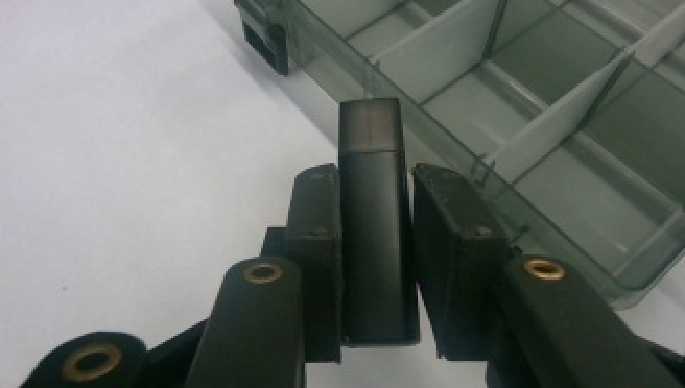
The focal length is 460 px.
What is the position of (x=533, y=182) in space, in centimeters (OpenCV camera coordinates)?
(7.0, -0.4, 16.6)

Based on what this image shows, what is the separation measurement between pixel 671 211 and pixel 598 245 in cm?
3.0

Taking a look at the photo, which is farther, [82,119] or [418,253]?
[82,119]

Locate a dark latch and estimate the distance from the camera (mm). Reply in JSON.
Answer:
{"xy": [264, 28], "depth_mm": 174}

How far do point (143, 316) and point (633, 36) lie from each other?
0.225 meters

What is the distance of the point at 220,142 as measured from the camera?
18.2cm

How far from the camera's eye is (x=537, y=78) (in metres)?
0.178

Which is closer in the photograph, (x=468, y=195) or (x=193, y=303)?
(x=468, y=195)

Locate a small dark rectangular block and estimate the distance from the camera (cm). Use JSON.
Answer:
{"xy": [376, 224], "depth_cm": 9.5}

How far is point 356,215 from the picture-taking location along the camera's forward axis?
9.7 centimetres

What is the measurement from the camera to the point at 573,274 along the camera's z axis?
71 millimetres

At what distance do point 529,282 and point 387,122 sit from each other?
5.1 centimetres

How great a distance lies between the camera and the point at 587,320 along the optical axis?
0.061 m

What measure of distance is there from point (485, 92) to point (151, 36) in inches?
6.01

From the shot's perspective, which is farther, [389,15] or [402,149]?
[389,15]

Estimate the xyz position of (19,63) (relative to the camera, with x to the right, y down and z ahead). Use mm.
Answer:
(-148, -60, 210)

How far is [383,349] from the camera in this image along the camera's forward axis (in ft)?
0.459

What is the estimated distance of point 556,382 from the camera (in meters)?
0.054

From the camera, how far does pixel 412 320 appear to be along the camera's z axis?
91 mm
